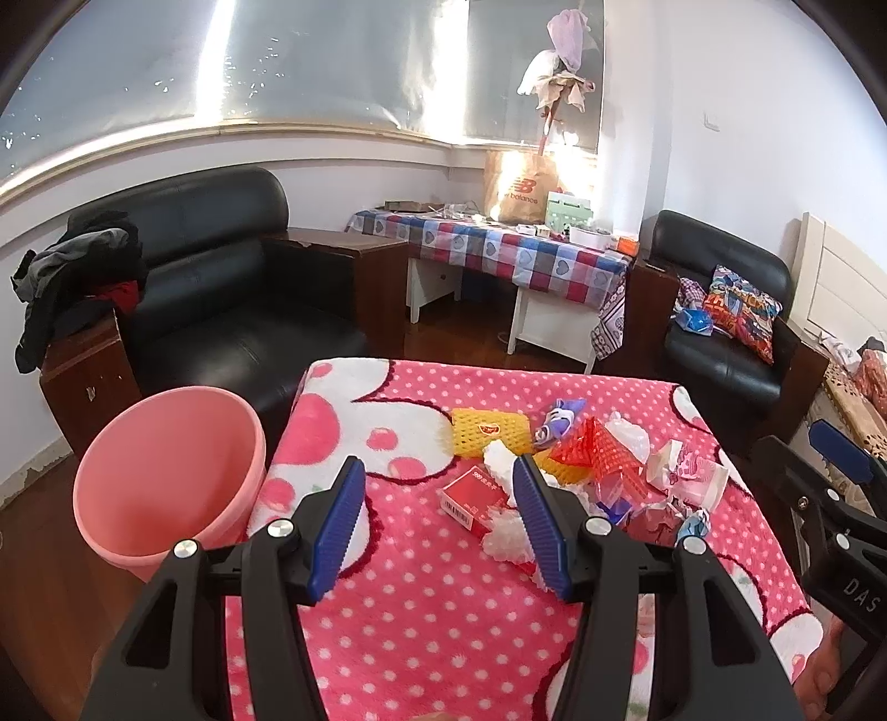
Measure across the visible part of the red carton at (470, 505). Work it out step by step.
Physical size ≈ 4.4 cm
Edge pixels: (456, 521), (495, 481)
Size in the image = √((495 − 456)² + (521 − 481)²) = 56 px
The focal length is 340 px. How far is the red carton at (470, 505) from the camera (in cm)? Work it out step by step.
Depth = focal length × physical size ÷ size in the image = 340 × 4.4 ÷ 56 = 26.7 cm
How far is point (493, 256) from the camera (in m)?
1.298
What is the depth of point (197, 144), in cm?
74.1
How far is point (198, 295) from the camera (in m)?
0.804
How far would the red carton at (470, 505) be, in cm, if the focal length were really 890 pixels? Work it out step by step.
Depth = focal length × physical size ÷ size in the image = 890 × 4.4 ÷ 56 = 69.9 cm
